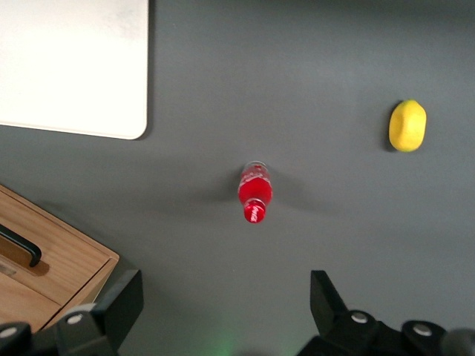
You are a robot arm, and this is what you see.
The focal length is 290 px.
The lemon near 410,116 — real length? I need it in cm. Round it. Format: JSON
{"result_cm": 9}
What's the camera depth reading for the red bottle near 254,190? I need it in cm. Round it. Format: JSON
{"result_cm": 40}
